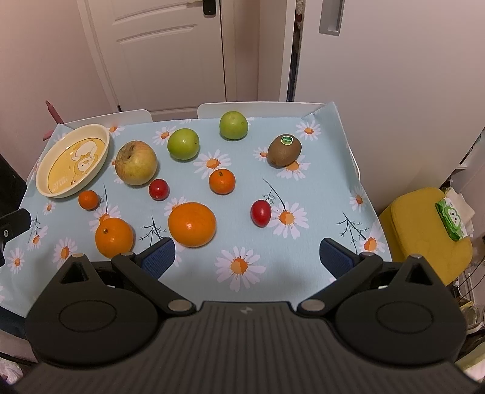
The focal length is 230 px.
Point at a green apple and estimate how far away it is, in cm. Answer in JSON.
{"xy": [182, 145], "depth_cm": 35.7}
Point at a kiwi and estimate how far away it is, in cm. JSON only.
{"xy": [285, 148], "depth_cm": 35.7}
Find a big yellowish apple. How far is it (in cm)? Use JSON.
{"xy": [135, 163], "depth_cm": 31.4}
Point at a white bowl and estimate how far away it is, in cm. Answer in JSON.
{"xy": [81, 155], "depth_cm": 40.1}
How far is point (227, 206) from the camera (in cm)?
33.3
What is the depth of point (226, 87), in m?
1.304
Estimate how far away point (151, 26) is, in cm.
93.6
